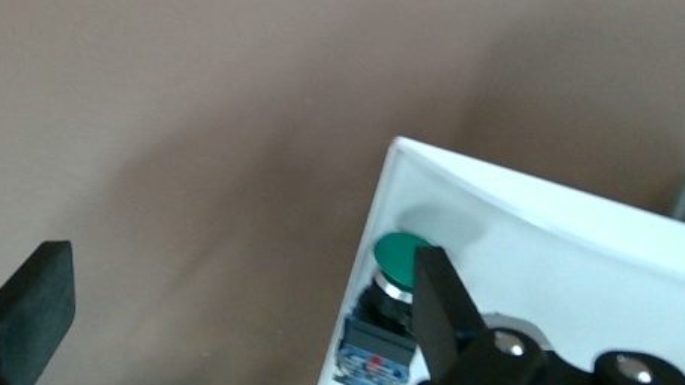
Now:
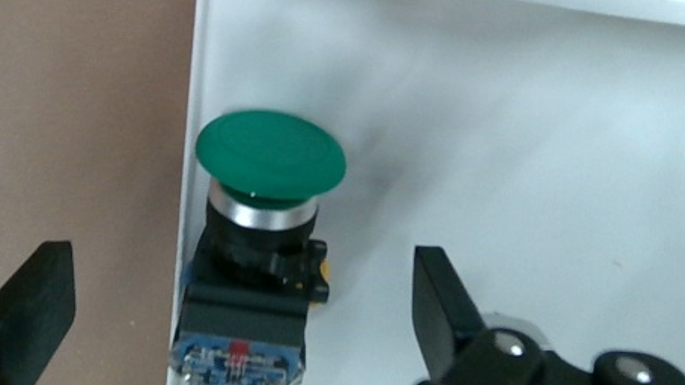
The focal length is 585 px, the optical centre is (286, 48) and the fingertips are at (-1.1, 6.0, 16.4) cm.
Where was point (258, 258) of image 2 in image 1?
[396, 315]
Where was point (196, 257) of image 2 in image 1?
[359, 306]
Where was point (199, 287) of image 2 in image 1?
[359, 323]
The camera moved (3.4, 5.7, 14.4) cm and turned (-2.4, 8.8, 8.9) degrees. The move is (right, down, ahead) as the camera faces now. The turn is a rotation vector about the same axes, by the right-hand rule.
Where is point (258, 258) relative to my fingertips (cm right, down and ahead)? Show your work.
Same point in image 1: (396, 315)
Lens distortion: small
Corrected for the turn = (396, 315) rotated by (2.4, -8.8, -8.9) degrees = (340, 268)
Disparity in x = 340 − 258 = 82 px
Pixels from centre = 340 − 286 = 54 px
Depth = (focal length × move right − pixels from centre × move ahead) / disparity = (585 × 3.4 − 54 × 14.4) / 82 = (1989 − 777.6) / 82 = 1211.4 / 82 = 14.8 cm
Right of the camera = (x − centre x) × depth / focal length = (258 − 286) × 14.8 / 585 = -0.7 cm
Down from the camera = (y − centre y) × depth / focal length = (258 − 48) × 14.8 / 585 = 5.3 cm
Offset = (right, down, depth) − fingertips = (-0.7, 5.3, 14.8) − (-1.1, 6.0, 16.4) = (0.4, -0.7, -1.6) cm
Is that point where the fingertips would close? yes
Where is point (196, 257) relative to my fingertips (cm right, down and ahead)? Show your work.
Same point in image 1: (359, 306)
Lens distortion: small
Corrected for the turn = (359, 306) rotated by (2.4, -8.8, -8.9) degrees = (305, 267)
Disparity in x = 305 − 196 = 109 px
Pixels from centre = 305 − 286 = 19 px
Depth = (focal length × move right − pixels from centre × move ahead) / disparity = (585 × 3.4 − 19 × 14.4) / 109 = (1989 − 273.6) / 109 = 1715.4 / 109 = 15.7 cm
Right of the camera = (x − centre x) × depth / focal length = (196 − 286) × 15.7 / 585 = -2.4 cm
Down from the camera = (y − centre y) × depth / focal length = (257 − 48) × 15.7 / 585 = 5.6 cm
Offset = (right, down, depth) − fingertips = (-2.4, 5.6, 15.7) − (-1.1, 6.0, 16.4) = (-1.3, -0.4, -0.7) cm
Is that point where the fingertips would close? yes
